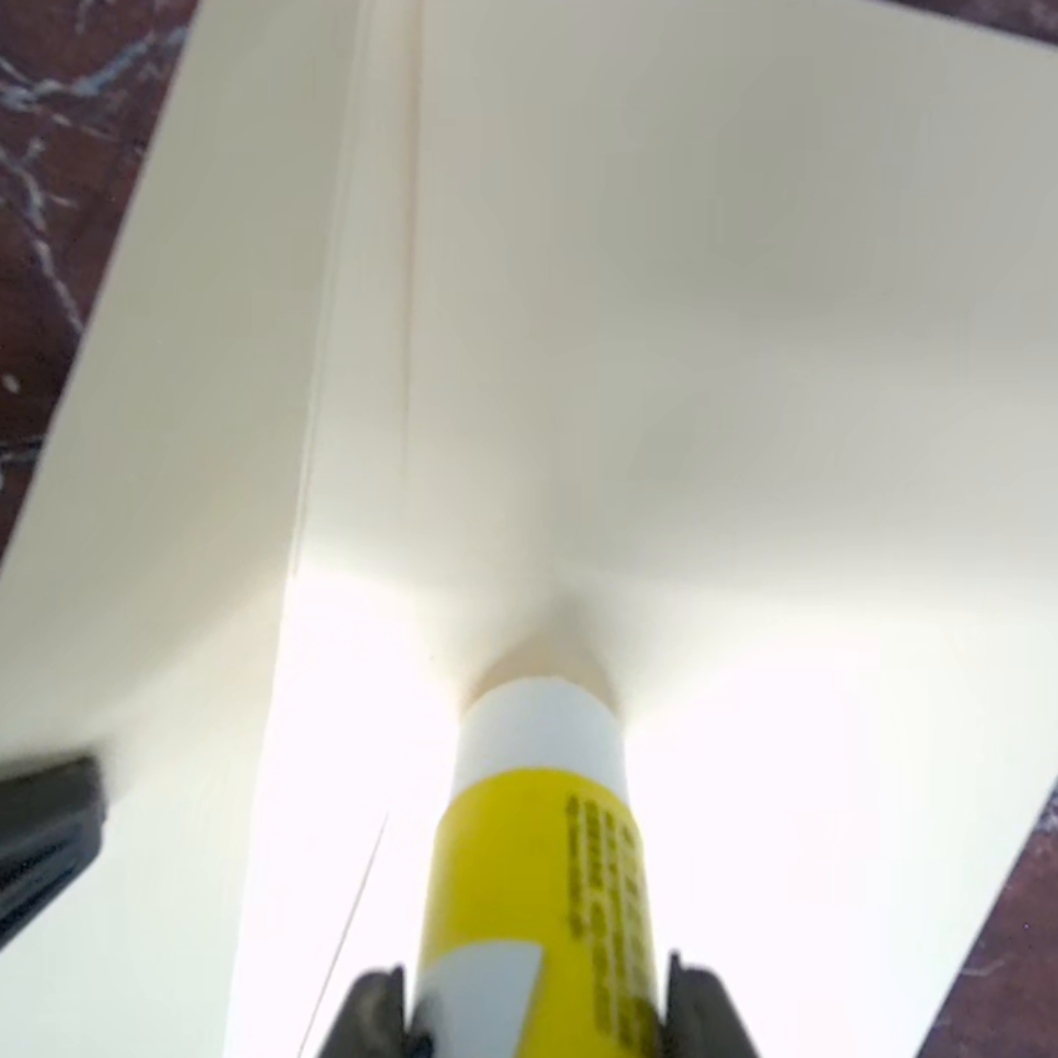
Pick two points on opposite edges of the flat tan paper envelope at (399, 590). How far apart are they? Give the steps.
Actual size ≈ 14.5 cm
Opposite edges: (40, 456), (1033, 827)
Size in the image = √((1033 − 40)² + (827 − 456)²) = 1060 px
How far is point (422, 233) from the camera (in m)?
0.11
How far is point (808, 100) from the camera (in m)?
0.11
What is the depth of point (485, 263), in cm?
11.4
